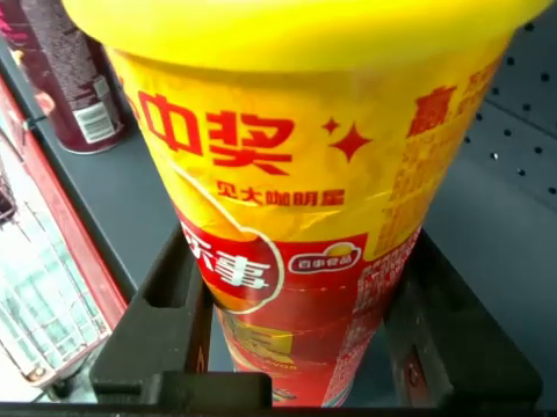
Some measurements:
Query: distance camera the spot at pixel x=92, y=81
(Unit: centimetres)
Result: Looking through the camera, the spot at pixel x=92, y=81 is about 29 cm away.
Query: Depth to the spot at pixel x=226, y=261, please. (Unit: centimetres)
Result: The depth of the spot at pixel x=226, y=261 is 7 cm.
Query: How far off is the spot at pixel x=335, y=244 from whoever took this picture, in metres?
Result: The estimated depth of the spot at pixel x=335, y=244 from the camera is 0.07 m.
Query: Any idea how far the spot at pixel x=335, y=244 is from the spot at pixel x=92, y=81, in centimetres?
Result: The actual distance between the spot at pixel x=335, y=244 and the spot at pixel x=92, y=81 is close to 29 cm.
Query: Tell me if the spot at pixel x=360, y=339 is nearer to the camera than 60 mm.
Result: No
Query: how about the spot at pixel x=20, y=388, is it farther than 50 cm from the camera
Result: Yes
